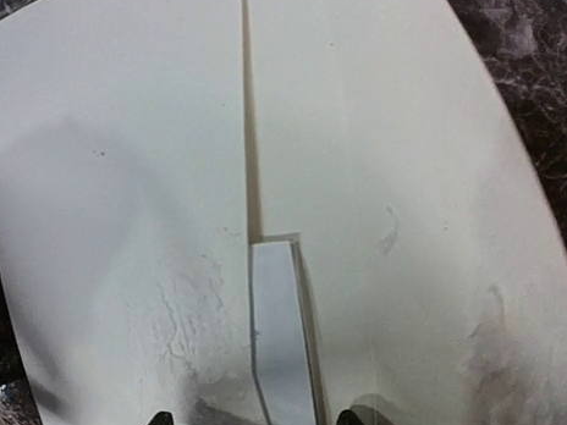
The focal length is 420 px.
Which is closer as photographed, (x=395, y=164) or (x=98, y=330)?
(x=395, y=164)

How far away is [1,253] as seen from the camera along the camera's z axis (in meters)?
0.12

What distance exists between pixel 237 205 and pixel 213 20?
4.5cm

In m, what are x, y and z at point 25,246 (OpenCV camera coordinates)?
(-0.081, 0.010, 0.114)

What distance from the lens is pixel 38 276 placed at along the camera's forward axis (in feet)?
0.37

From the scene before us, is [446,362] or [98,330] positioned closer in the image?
[446,362]

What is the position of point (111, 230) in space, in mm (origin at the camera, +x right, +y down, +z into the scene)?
(-45, 5, 103)

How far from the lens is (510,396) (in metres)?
0.08

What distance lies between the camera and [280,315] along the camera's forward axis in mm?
93

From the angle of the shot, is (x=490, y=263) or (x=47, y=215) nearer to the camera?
(x=490, y=263)

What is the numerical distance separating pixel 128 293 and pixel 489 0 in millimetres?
113

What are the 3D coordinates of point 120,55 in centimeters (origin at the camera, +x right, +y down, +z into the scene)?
(-4.2, -4.1, 9.8)

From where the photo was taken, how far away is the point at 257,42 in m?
0.09

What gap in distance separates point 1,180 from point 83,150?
0.04 meters

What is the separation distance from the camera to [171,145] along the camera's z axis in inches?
3.80

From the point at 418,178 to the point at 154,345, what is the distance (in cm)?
7.7

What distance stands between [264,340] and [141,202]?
0.04 metres

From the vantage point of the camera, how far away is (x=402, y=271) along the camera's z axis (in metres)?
0.09

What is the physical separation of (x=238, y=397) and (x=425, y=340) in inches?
1.88

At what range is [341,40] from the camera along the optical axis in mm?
85

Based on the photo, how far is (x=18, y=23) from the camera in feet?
0.35
